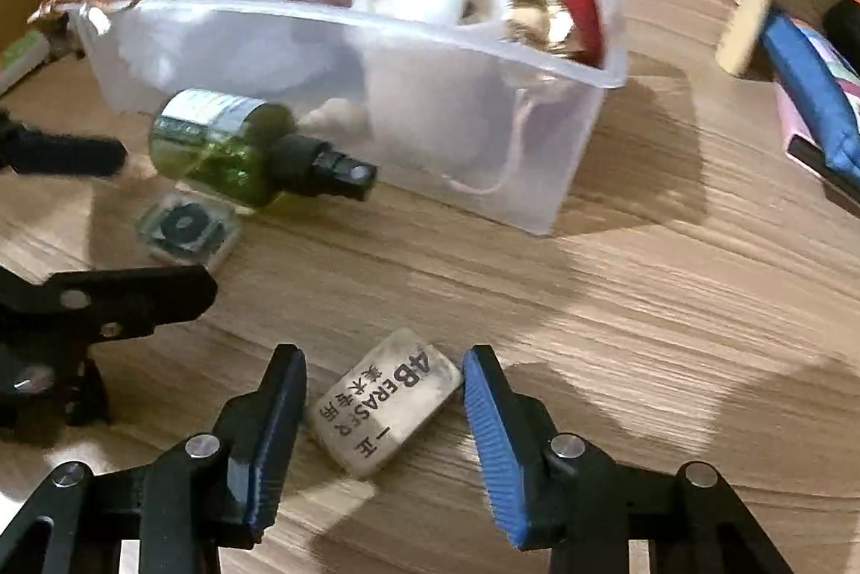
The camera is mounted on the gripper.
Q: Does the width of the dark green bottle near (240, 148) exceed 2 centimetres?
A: yes
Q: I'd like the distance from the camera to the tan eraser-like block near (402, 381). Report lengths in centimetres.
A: ~11.7 centimetres
